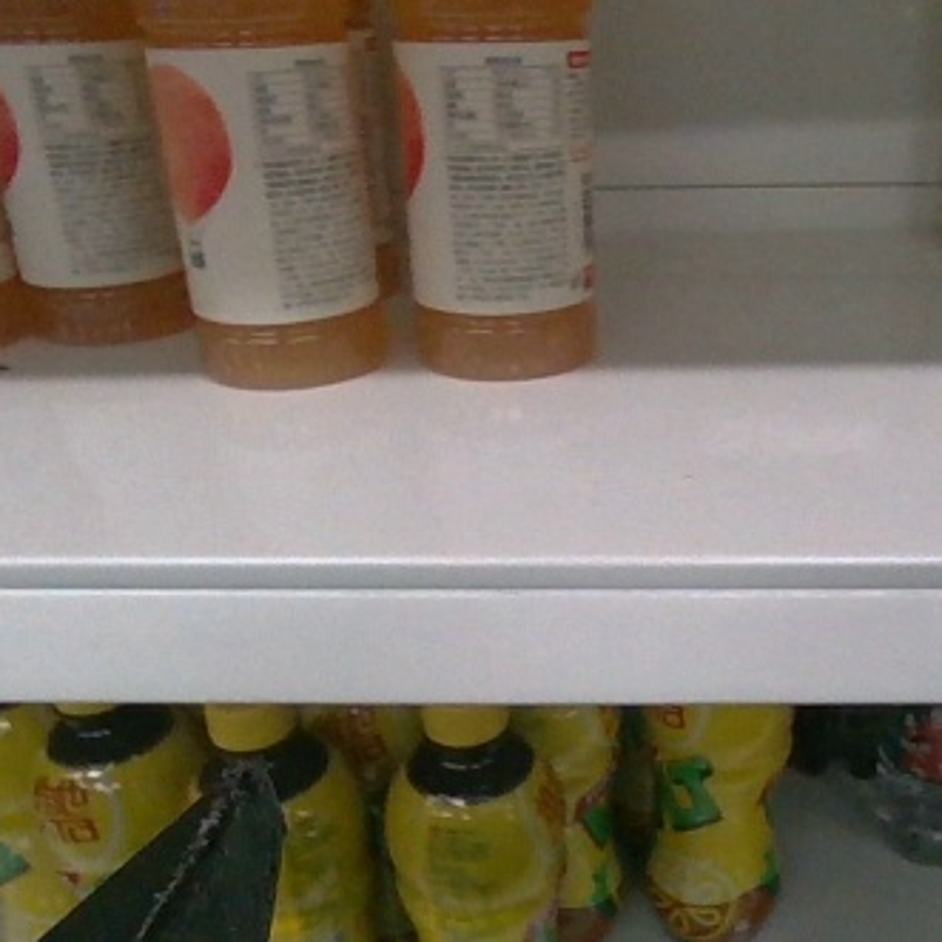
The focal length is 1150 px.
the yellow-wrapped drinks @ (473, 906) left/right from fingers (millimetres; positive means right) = -66
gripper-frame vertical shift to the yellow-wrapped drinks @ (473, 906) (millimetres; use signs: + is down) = +242
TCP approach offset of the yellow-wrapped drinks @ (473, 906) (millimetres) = 212
